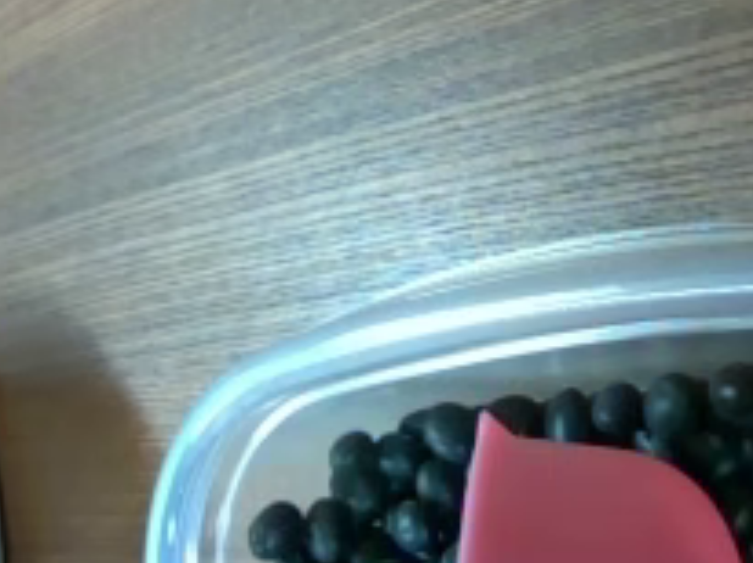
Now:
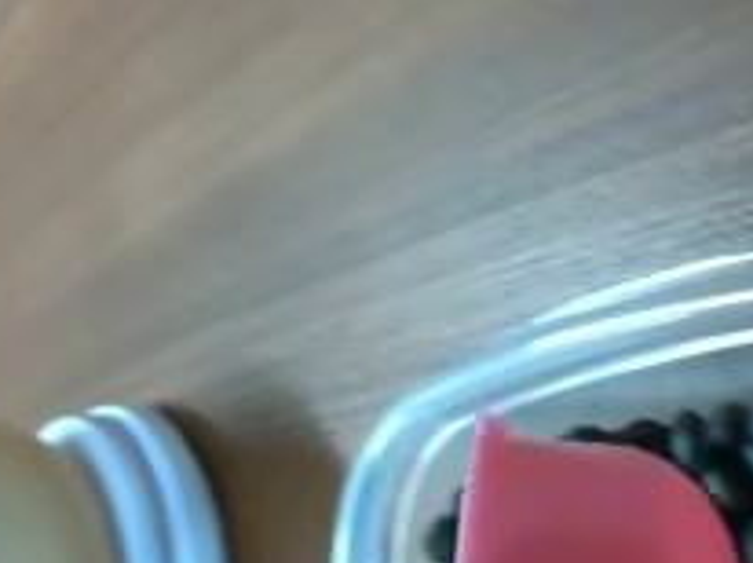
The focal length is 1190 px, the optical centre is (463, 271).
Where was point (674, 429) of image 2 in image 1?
[551, 408]
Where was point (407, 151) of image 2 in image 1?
[226, 56]
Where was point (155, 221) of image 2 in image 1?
out of view
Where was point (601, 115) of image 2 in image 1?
[463, 32]
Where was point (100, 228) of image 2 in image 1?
out of view
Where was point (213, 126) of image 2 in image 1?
out of view
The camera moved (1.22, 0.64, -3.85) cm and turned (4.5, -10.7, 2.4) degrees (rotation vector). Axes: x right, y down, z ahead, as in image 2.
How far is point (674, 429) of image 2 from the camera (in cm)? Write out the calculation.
Match in image 1: (551, 408)
Lens distortion: small
Without the rotation = (551, 408) rotated by (-4.5, 10.7, -2.4) degrees = (791, 501)
Parallax in x = 791 − 674 = 117 px
Pixels from centre = 791 − 463 = 328 px
Depth = (focal length × move right − pixels from centre × move ahead) ÷ parallax = (1190 × 1.22 − 328 × (-3.85)) ÷ 117 = (1451.8 − (-1262.8)) ÷ 117 = 2714.6 ÷ 117 = 23.2 cm
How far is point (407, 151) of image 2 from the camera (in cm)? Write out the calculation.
Match in image 1: (226, 56)
Lens distortion: small
Without the rotation = (226, 56) rotated by (-4.5, 10.7, -2.4) degrees = (446, 160)
Parallax in x = 446 − 407 = 39 px
Pixels from centre = 446 − 463 = -17 px
Depth = (focal length × move right − pixels from centre × move ahead) ÷ parallax = (1190 × 1.22 − (-17) × (-3.85)) ÷ 39 = (1451.8 − 65.45) ÷ 39 = 1386.35 ÷ 39 = 35.5 cm
